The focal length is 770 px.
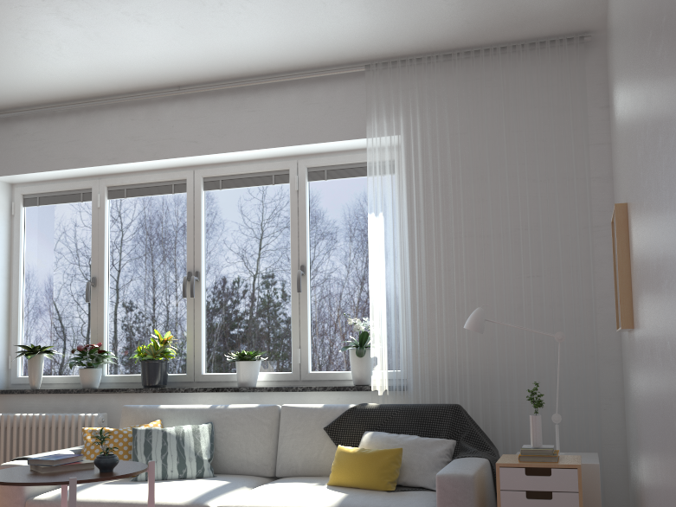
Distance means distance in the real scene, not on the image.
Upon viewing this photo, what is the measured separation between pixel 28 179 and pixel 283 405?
272 cm

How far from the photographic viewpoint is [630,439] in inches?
146

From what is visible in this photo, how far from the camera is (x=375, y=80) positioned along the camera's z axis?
15.4ft

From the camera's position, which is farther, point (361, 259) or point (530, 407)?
point (361, 259)

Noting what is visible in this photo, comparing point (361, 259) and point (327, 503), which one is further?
point (361, 259)

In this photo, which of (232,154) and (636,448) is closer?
(636,448)

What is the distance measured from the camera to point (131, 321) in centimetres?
539

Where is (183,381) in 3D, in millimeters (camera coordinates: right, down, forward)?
(-1045, 862, 5169)

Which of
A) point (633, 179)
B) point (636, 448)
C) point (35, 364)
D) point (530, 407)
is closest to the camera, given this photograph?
point (633, 179)

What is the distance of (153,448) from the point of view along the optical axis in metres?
4.17

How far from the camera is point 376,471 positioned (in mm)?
3637

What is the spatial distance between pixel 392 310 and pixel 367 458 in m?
1.06

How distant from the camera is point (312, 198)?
509 cm

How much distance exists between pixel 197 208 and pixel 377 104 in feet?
4.84

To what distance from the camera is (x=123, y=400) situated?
5.05m

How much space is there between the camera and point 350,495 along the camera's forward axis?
354 centimetres

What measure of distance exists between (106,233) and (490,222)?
2.76 meters

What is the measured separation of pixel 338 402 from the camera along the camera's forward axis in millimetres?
4596

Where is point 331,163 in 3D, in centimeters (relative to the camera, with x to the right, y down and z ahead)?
(-4, -59, 504)

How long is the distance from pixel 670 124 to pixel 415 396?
297 cm

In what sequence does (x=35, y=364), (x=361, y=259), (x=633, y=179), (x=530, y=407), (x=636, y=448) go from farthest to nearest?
(x=35, y=364) > (x=361, y=259) > (x=530, y=407) > (x=636, y=448) > (x=633, y=179)

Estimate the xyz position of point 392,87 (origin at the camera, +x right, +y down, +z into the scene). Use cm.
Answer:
(33, -99, 466)

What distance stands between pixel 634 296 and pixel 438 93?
2035 millimetres
